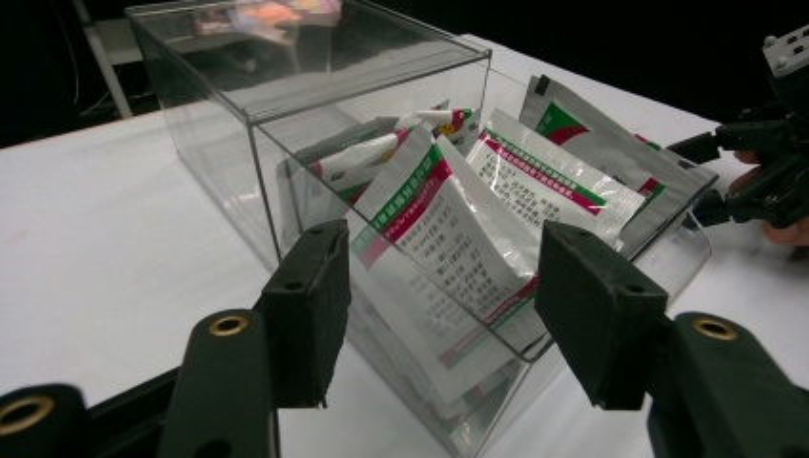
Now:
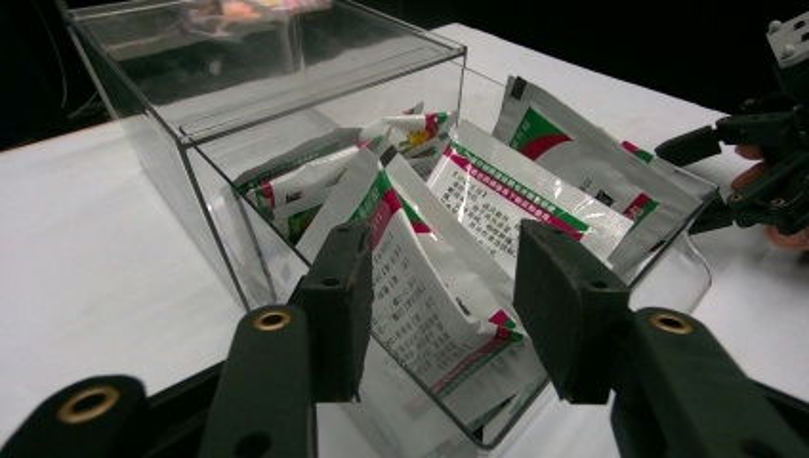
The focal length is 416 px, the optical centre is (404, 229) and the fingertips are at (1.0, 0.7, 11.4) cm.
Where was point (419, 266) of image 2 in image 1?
[467, 222]
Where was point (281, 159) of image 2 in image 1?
[328, 141]
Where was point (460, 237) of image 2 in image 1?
[495, 207]
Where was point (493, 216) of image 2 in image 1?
[521, 193]
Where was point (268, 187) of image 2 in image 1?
[317, 166]
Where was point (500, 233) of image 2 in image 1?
[528, 207]
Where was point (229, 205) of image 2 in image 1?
[281, 182]
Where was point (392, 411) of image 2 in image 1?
[429, 361]
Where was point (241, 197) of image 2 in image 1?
[296, 173]
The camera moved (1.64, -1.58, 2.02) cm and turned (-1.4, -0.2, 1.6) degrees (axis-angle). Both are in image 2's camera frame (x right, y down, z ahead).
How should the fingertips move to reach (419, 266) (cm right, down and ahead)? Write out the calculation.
Match in image 1: (467, 222)
Lens distortion: small
Corrected for the turn = (467, 222) rotated by (1.4, 0.2, -1.6) degrees = (468, 210)
Parallax in y = 210 - 266 = -56 px
Pixels from centre = 210 - 229 = -19 px
Depth = (focal length × move down - pixels from centre × move ahead) / parallax = (416 × (-1.58) - (-19) × 2.02) / (-56) = (-657.28 - (-38.38)) / (-56) = -618.9 / (-56) = 11.1 cm
Right of the camera = (x - centre x) × depth / focal length = (419 - 404) × 11.1 / 416 = 0.4 cm
Down from the camera = (y - centre y) × depth / focal length = (266 - 229) × 11.1 / 416 = 1.0 cm
Offset = (right, down, depth) - fingertips = (0.4, 1.0, 11.1) - (1.0, 0.7, 11.4) = (-0.6, 0.3, -0.3) cm
Between the fingers? yes
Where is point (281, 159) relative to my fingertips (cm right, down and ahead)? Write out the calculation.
Match in image 1: (328, 141)
Lens distortion: small
Corrected for the turn = (328, 141) rotated by (1.4, 0.2, -1.6) degrees = (327, 133)
Parallax in x = 327 - 281 = 46 px
Pixels from centre = 327 - 404 = -77 px
Depth = (focal length × move right - pixels from centre × move ahead) / parallax = (416 × 1.64 - (-77) × 2.02) / 46 = (682.24 - (-155.54)) / 46 = 837.78 / 46 = 18.2 cm
Right of the camera = (x - centre x) × depth / focal length = (281 - 404) × 18.2 / 416 = -5.4 cm
Down from the camera = (y - centre y) × depth / focal length = (159 - 229) × 18.2 / 416 = -3.1 cm
Offset = (right, down, depth) - fingertips = (-5.4, -3.1, 18.2) - (1.0, 0.7, 11.4) = (-6.4, -3.8, 6.8) cm
Between the fingers? no
